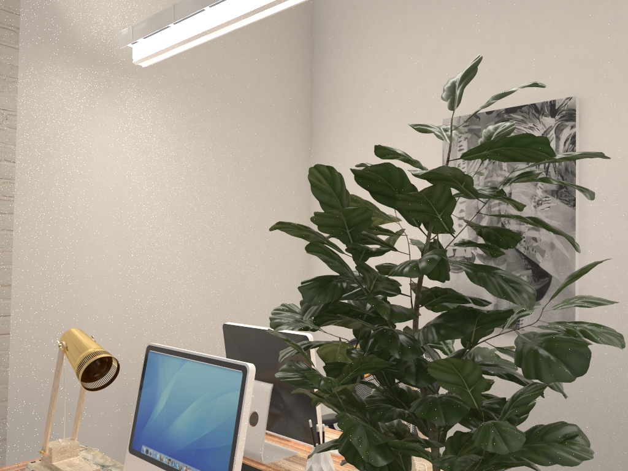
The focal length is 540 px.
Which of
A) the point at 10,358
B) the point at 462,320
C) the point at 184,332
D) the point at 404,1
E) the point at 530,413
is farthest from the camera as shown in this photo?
the point at 404,1

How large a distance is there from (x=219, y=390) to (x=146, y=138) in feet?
6.25

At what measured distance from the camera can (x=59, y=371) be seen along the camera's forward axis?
179cm

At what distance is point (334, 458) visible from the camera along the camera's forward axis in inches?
80.9

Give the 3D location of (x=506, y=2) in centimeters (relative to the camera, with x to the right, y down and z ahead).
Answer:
(106, -133, 299)

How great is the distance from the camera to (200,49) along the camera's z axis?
3208 mm

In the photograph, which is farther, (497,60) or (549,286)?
(497,60)

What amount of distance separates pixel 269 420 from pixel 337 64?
258cm

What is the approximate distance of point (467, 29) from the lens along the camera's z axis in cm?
315

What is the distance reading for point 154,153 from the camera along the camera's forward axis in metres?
2.97

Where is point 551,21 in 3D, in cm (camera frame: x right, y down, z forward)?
(123, -116, 283)

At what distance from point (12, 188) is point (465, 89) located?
7.95 ft

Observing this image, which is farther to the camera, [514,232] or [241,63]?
[241,63]

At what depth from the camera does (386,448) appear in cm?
65

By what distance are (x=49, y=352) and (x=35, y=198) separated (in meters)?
0.72

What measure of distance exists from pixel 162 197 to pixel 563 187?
2110 mm

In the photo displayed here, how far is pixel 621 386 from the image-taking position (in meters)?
2.56

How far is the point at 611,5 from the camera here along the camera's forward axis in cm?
265

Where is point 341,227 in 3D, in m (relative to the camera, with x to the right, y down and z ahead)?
(0.04, -0.02, 0.73)

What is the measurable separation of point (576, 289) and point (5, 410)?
2726mm

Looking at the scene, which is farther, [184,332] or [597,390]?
[184,332]

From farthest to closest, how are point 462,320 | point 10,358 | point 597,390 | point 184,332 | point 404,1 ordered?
1. point 404,1
2. point 184,332
3. point 597,390
4. point 10,358
5. point 462,320

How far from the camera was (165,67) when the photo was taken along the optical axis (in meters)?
3.03
